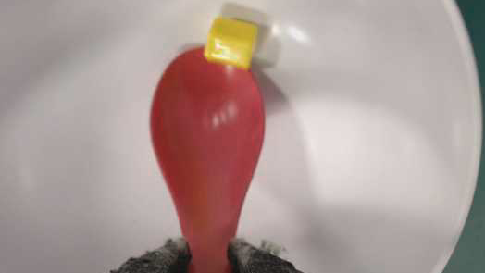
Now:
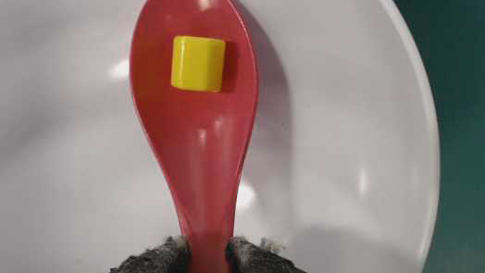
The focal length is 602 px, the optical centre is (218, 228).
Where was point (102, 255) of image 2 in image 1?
[153, 211]
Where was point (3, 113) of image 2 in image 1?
[59, 80]
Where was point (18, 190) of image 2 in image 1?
[75, 151]
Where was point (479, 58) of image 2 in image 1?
out of view
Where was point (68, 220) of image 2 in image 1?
[120, 178]
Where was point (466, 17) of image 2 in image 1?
out of view
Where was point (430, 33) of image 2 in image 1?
out of view
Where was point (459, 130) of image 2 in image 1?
out of view
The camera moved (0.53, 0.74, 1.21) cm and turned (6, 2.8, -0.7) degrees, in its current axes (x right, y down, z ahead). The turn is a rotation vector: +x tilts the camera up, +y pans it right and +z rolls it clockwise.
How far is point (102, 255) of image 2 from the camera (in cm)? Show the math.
Same point in image 1: (153, 211)
Lens distortion: small
Corrected for the turn = (153, 211) rotated by (-6, -2.8, 0.7) degrees = (123, 273)
Disparity in x = 123 − 102 = 21 px
Pixels from centre = 123 − 218 = -95 px
Depth = (focal length × move right − pixels from centre × move ahead) ÷ disparity = (602 × 0.53 − (-95) × 1.21) ÷ 21 = (319.06 − (-114.95)) ÷ 21 = 434.01 ÷ 21 = 20.7 cm
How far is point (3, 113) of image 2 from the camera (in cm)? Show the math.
Same point in image 1: (59, 80)
Lens distortion: small
Corrected for the turn = (59, 80) rotated by (-6, -2.8, 0.7) degrees = (32, 142)
Disparity in x = 32 − 3 = 29 px
Pixels from centre = 32 − 218 = -186 px
Depth = (focal length × move right − pixels from centre × move ahead) ÷ disparity = (602 × 0.53 − (-186) × 1.21) ÷ 29 = (319.06 − (-225.06)) ÷ 29 = 544.12 ÷ 29 = 18.8 cm
